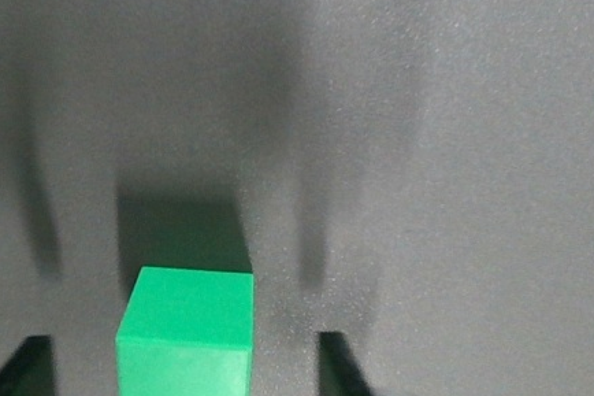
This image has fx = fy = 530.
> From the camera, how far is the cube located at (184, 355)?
133mm.
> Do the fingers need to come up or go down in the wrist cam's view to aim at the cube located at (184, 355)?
Up.
